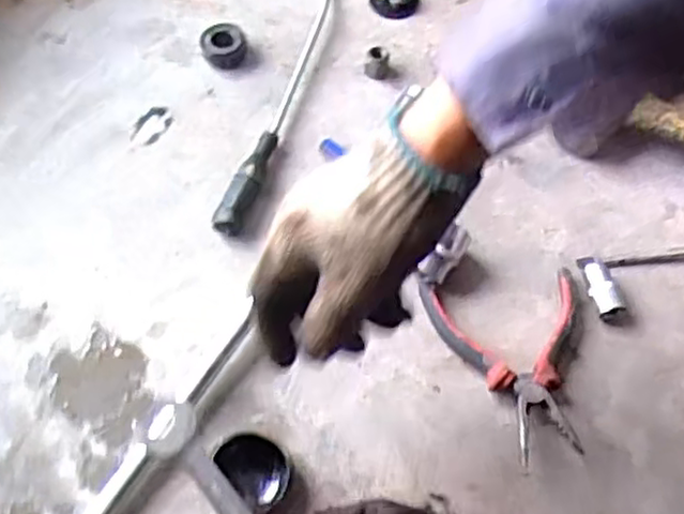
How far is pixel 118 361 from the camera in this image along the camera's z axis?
1.845 feet

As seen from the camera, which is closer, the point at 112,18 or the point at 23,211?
the point at 23,211

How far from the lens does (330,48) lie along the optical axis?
2.342 ft

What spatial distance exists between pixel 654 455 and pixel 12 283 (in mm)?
492

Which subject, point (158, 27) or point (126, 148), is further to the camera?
point (158, 27)

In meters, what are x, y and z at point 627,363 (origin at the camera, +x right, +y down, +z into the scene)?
(0.209, 0.078, 0.563)

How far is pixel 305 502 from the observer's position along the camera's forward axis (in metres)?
0.51

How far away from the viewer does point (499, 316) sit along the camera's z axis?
580mm

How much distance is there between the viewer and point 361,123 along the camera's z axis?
67.2 cm

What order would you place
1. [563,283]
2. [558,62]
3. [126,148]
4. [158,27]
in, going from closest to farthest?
[558,62]
[563,283]
[126,148]
[158,27]

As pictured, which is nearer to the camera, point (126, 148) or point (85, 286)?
point (85, 286)

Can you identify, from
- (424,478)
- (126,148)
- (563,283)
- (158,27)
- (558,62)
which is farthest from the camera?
(158,27)

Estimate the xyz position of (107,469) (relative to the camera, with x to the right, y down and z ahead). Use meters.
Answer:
(-0.162, 0.147, 0.523)

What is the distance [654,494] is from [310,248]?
0.31m

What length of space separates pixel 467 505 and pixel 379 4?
46.5cm

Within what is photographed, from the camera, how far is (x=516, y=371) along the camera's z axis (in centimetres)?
54.6

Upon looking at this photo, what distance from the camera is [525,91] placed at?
35.4 cm

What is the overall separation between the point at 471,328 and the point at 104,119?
1.211ft

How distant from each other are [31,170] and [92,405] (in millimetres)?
224

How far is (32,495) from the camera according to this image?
1.692 feet

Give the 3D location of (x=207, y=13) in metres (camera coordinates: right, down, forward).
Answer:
(-0.130, -0.235, 0.742)

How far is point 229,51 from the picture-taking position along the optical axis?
705 millimetres

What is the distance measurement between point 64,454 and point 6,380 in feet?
0.24
